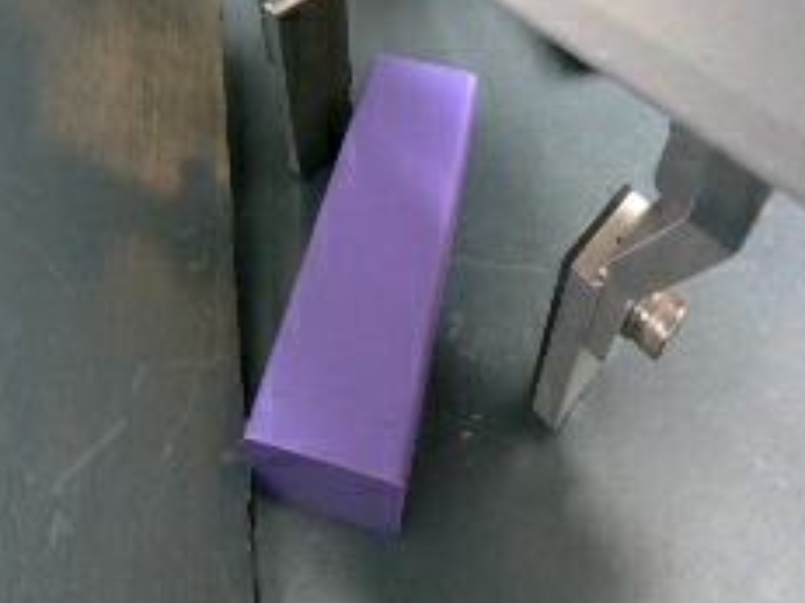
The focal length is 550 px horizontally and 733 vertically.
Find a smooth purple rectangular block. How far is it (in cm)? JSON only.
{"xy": [332, 426], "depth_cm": 10.7}
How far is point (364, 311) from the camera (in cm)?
12.0
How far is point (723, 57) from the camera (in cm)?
6.1
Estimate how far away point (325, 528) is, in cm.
12.0
